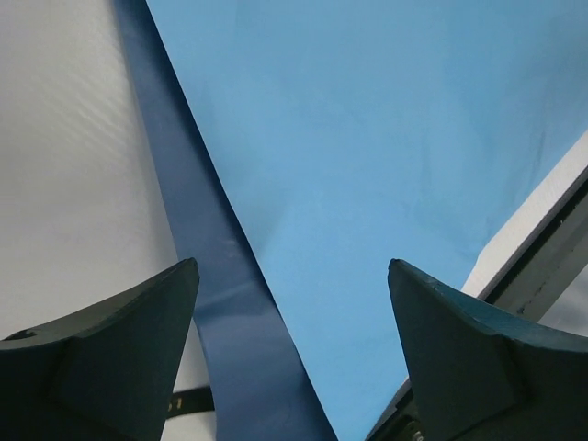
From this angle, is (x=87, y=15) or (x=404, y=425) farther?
(x=404, y=425)

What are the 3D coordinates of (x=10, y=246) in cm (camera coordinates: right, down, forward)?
(-12.5, 0.9, 15.5)

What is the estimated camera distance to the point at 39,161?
0.145 metres

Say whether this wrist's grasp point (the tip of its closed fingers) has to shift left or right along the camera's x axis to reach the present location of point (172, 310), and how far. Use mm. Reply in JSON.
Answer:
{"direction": "left", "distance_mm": 39}

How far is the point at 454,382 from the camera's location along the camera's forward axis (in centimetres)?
8.8

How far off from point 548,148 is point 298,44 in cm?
25.6

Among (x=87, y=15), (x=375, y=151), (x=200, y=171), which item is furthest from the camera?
(x=375, y=151)

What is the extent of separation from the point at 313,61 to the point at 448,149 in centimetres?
12.3

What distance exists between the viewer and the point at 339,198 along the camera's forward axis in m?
0.228

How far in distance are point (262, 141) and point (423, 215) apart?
148 millimetres

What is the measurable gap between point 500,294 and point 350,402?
214 mm

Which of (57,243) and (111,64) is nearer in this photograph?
(111,64)

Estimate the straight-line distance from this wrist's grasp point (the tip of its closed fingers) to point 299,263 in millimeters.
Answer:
87

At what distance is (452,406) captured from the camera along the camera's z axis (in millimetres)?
89

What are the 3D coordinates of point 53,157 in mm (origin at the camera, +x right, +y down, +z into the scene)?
(-100, -28, 147)

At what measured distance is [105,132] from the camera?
5.94 inches

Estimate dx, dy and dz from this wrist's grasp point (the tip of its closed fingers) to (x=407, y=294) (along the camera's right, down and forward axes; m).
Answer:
(0.040, 0.006, -0.026)

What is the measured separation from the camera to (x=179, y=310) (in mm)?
126

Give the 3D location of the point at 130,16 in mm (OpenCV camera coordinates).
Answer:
(-63, -80, 136)

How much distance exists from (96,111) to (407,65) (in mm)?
159

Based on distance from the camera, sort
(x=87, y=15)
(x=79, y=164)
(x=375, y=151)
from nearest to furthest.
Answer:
(x=87, y=15)
(x=79, y=164)
(x=375, y=151)

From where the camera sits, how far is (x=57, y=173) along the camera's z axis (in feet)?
0.492

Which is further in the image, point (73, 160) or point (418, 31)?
point (418, 31)

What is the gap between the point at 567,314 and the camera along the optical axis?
540 mm

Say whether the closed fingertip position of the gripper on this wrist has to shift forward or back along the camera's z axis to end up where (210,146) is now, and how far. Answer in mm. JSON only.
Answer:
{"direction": "forward", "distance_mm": 24}

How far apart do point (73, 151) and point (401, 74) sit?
16.8cm

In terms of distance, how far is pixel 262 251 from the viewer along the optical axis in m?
0.217
